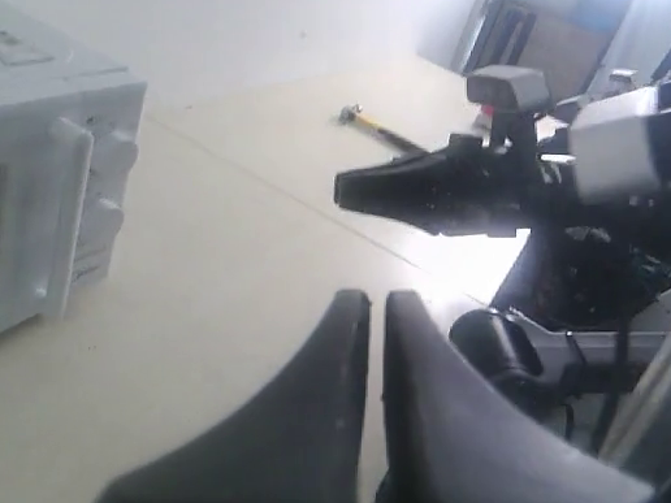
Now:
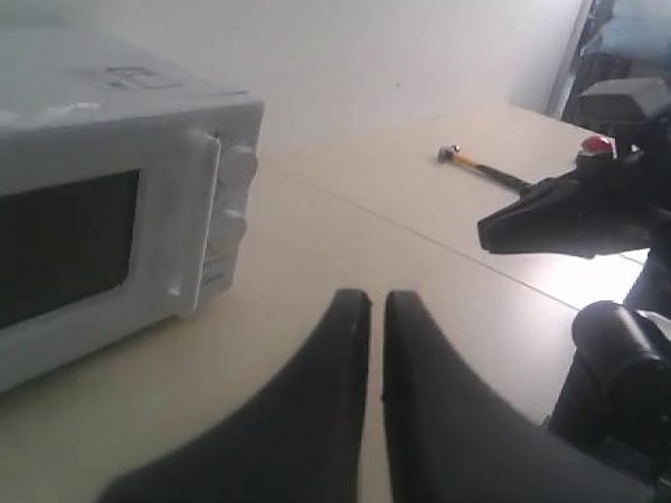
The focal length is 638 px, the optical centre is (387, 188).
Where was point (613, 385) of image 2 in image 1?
hidden
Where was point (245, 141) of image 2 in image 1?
[124, 124]
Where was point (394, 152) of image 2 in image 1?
[294, 111]
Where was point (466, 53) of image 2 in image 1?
[373, 6]
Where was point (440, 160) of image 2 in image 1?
[341, 122]
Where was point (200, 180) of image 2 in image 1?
[70, 174]
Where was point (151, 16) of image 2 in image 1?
out of view
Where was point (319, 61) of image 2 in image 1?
[215, 13]
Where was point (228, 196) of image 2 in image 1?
[102, 186]
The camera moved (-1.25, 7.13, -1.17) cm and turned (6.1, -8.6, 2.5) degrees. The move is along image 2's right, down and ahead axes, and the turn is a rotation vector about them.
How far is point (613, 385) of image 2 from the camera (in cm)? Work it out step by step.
Same point in image 1: hidden, so can't triangulate
Estimated depth: about 52.0 cm
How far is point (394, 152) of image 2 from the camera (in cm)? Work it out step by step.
Same point in image 1: (294, 111)
Lens distortion: small
Without the rotation = (294, 111) rotated by (-6.1, 8.6, -2.5) degrees = (389, 182)
Parallax in y = 182 - 152 = 30 px
Pixels from centre = 182 - 188 = -6 px
Depth = (focal length * move down - pixels from centre * move ahead) / parallax = (638 * 7.13 - (-6) * (-1.17)) / 30 = (4548.94 - 7.02) / 30 = 4541.92 / 30 = 151.4 cm
